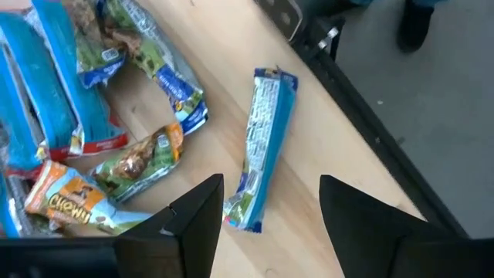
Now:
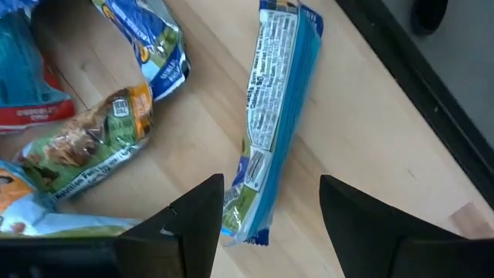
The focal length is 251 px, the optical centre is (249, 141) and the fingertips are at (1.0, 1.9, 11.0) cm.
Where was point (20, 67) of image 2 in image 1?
[99, 115]
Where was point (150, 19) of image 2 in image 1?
[184, 85]
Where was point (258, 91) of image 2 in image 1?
[253, 130]
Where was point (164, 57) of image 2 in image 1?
[191, 108]
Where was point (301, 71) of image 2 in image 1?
[281, 117]
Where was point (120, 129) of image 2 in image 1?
[163, 155]
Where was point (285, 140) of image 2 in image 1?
[271, 162]
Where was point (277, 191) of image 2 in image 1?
[267, 195]
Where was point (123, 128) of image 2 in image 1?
[164, 154]
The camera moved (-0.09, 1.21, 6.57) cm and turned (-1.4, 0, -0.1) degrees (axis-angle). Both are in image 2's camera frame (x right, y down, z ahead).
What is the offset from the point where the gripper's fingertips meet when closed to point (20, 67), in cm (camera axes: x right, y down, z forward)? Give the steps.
Match in image 1: (99, 115)
Lens distortion: small
With the camera's turn undone = (99, 115) rotated by (1.4, 0, 0.1) degrees = (99, 109)
Shift in x = 99 − 20 = 79 px
Pixels from centre = 99 − 249 = -150 px
Depth = (focal length × move right − pixels from centre × move ahead) / shift = (251 × (-0.09) − (-150) × 6.57) / 79 = (-22.59 − (-985.5)) / 79 = 962.91 / 79 = 12.2 cm
Right of the camera ≈ -11.3 cm
Down from the camera ≈ -3.6 cm
Offset = (right, down, depth) − fingertips = (-11.3, -3.6, 12.2) − (1.0, 1.9, 11.0) = (-12.3, -5.5, 1.2) cm
Between the fingers? no
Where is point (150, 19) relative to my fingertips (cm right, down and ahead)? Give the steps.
Match in image 1: (184, 85)
Lens distortion: small
With the camera's turn undone = (184, 85) rotated by (1.4, 0, 0.1) degrees = (184, 78)
Shift in y = 78 − 19 = 59 px
Pixels from centre = 78 − 141 = -63 px
Depth = (focal length × move down − pixels from centre × move ahead) / shift = (251 × 1.21 − (-63) × 6.57) / 59 = (303.71 − (-413.91)) / 59 = 717.62 / 59 = 12.2 cm
Right of the camera = (x − centre x) × depth / focal length = (150 − 249) × 12.2 / 251 = -4.8 cm
Down from the camera = (y − centre y) × depth / focal length = (19 − 141) × 12.2 / 251 = -5.9 cm
Offset = (right, down, depth) − fingertips = (-4.8, -5.9, 12.2) − (1.0, 1.9, 11.0) = (-5.8, -7.8, 1.2) cm
Between the fingers? no
